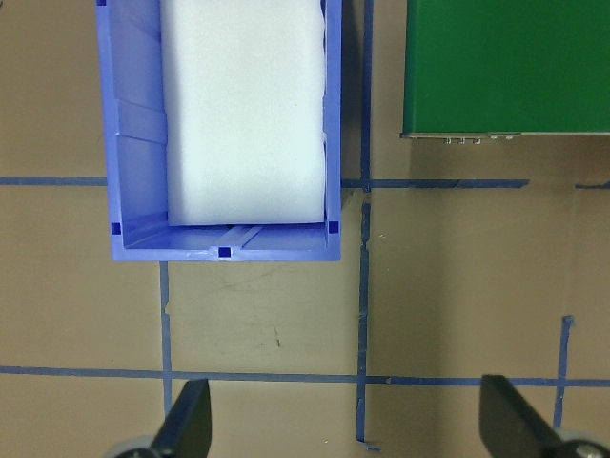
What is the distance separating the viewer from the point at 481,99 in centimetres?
42.1

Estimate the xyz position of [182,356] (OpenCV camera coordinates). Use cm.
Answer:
(-15.8, 15.8, 55.1)

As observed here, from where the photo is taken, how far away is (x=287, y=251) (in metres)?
0.384

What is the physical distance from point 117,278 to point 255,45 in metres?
0.320

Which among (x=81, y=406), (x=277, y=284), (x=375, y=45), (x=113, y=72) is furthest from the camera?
(x=81, y=406)

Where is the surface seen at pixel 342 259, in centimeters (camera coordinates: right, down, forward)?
(4.0, 3.5, 52.3)

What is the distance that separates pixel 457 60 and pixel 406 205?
0.538 ft

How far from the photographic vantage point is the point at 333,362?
1.775 feet

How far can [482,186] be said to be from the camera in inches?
19.81

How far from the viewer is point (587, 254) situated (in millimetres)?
508

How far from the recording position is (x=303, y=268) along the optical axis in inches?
20.75

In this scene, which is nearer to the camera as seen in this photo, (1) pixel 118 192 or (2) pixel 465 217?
(1) pixel 118 192

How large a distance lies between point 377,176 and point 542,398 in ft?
1.105

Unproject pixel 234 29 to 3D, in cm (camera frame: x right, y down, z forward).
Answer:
(-7.7, -21.0, 46.2)

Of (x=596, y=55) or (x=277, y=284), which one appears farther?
(x=277, y=284)

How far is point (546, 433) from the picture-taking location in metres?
0.109

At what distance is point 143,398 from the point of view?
0.562 metres

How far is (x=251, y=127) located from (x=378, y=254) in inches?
8.10

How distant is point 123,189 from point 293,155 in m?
0.176

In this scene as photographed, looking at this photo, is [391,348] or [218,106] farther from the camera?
[391,348]

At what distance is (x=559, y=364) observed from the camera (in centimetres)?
52.7

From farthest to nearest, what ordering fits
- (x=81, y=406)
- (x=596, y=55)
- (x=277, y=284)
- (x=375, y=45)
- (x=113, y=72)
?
1. (x=81, y=406)
2. (x=277, y=284)
3. (x=375, y=45)
4. (x=596, y=55)
5. (x=113, y=72)

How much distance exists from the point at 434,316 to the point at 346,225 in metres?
0.151
